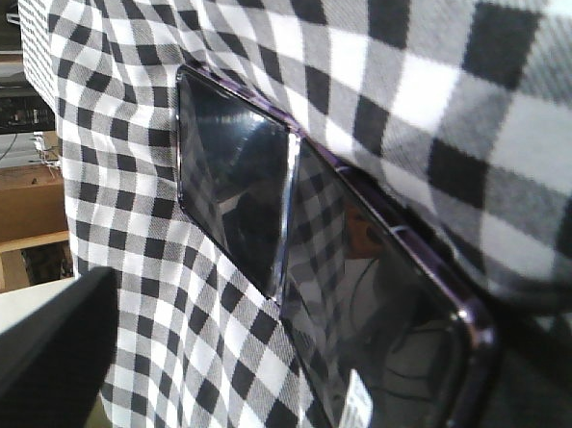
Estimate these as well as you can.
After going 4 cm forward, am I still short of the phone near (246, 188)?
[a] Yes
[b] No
[a]
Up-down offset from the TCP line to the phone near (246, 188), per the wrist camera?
Up by 0.7 cm.
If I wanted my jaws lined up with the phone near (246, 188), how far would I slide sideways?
Left by 0.7 cm.
